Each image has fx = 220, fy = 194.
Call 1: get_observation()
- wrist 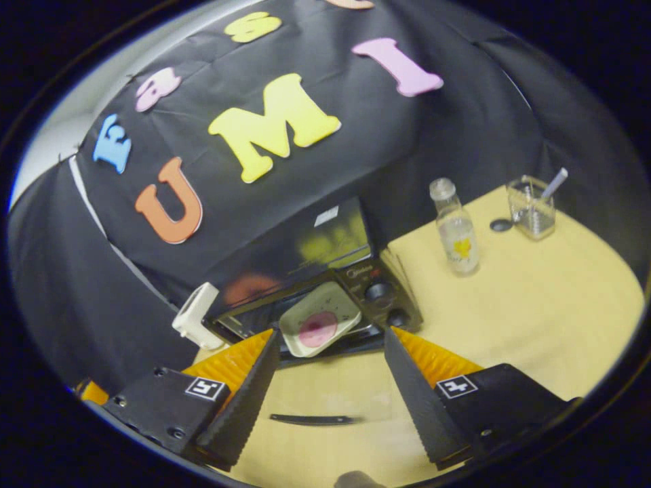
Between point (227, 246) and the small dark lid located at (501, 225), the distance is 82.9 cm.
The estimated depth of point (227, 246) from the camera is 71.9 cm.
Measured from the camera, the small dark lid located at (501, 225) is 37.5 cm away.
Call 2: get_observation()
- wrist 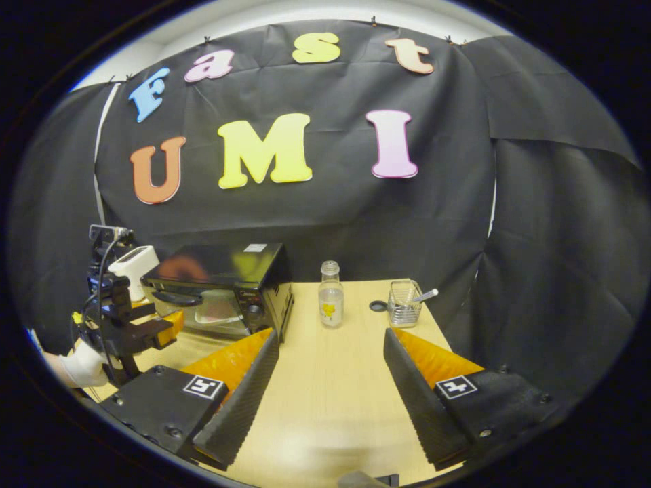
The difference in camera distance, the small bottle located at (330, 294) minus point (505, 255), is -14.1 cm.
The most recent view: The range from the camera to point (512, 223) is 57.3 cm.
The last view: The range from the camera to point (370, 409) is 27.5 cm.
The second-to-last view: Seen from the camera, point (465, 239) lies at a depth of 30.1 cm.
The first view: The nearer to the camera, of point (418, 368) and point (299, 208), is point (418, 368).
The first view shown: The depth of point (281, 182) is 61.8 cm.
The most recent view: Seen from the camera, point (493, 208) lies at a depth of 68.5 cm.
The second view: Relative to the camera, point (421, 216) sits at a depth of 74.4 cm.
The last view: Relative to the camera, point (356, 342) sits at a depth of 46.1 cm.
